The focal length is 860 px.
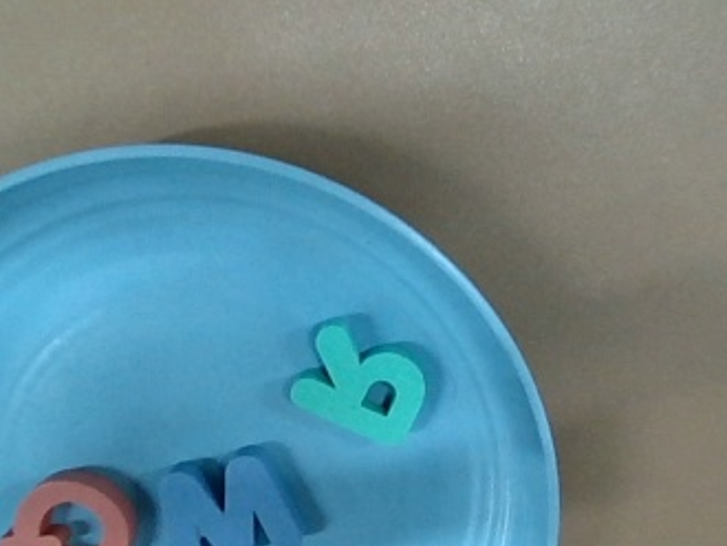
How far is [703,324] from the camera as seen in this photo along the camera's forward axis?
23.7 cm

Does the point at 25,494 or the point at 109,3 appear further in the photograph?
the point at 25,494

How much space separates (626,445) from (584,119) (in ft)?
0.313

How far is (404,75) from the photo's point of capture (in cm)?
22.9

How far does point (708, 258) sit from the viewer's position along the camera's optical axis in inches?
9.21

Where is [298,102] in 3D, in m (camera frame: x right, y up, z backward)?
(-0.017, 0.045, -0.231)

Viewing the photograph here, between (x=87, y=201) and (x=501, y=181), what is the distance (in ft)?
0.356

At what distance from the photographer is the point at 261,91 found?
231mm

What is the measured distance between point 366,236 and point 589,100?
0.071 metres

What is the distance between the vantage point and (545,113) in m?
0.229

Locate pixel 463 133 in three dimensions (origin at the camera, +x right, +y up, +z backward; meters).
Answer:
(0.027, 0.038, -0.231)

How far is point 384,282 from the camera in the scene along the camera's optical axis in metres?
0.230

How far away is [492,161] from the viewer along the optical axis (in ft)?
0.760

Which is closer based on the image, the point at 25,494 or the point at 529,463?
the point at 529,463

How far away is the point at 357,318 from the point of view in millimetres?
235

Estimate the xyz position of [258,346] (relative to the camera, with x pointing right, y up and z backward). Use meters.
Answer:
(-0.029, -0.021, -0.239)

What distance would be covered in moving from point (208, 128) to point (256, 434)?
0.086 metres

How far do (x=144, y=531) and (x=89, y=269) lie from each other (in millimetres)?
78

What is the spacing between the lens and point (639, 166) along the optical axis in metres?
0.230

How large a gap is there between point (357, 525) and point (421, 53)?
134 millimetres
